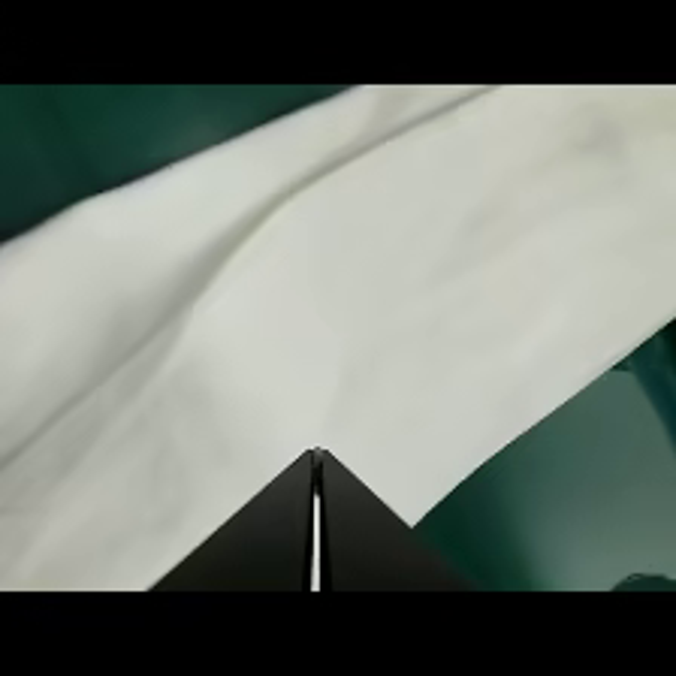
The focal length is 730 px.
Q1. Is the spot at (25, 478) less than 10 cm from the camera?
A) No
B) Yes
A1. A) No

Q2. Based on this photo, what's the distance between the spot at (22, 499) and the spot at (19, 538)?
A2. 1.1 cm

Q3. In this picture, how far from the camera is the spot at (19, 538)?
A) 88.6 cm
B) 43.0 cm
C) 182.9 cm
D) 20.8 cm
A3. D) 20.8 cm

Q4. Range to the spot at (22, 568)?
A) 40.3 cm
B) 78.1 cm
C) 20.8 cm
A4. C) 20.8 cm

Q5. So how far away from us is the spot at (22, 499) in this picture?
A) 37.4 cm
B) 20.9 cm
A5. B) 20.9 cm

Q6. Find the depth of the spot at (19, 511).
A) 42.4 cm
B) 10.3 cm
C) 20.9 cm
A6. C) 20.9 cm

